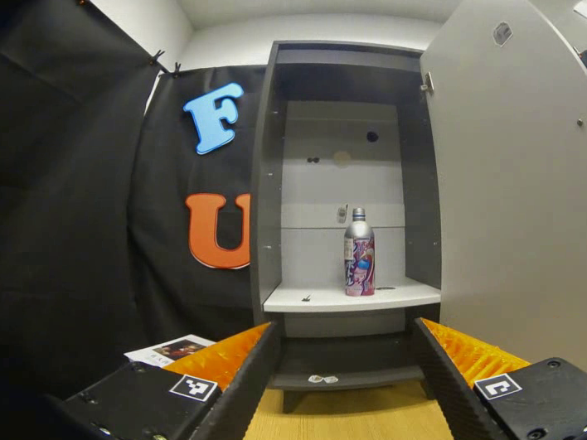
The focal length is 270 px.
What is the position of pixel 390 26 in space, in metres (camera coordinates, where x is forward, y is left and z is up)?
(1.339, -0.597, 1.594)

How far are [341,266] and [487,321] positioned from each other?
436mm

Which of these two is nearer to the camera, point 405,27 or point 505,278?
point 505,278

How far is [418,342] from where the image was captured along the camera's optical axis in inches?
5.05

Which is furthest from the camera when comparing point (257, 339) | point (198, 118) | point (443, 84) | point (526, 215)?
point (198, 118)

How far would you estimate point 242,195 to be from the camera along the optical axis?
35.84 inches

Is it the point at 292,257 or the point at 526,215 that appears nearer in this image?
the point at 526,215

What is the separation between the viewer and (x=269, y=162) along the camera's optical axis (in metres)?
0.531

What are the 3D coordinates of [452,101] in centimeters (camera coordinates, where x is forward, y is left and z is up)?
(37.3, -27.8, 24.8)

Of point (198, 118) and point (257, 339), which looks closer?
point (257, 339)

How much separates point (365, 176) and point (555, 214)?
0.546m

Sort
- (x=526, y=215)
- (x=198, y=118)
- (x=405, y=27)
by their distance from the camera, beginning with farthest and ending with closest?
(x=405, y=27), (x=198, y=118), (x=526, y=215)

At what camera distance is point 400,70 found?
1.582 feet

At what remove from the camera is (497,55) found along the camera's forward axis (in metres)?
0.218

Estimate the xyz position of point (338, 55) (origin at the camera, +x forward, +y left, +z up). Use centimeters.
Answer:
(49.5, -8.2, 42.7)

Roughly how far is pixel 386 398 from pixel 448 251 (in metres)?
0.459

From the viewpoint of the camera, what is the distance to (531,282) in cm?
20.8

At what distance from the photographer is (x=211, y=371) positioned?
0.097 m

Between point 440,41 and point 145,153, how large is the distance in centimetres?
105.6

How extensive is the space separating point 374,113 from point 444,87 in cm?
32.8

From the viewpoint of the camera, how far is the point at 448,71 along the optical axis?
14.33 inches

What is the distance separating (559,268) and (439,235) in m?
0.298

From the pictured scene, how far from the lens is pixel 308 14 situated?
1.408 meters
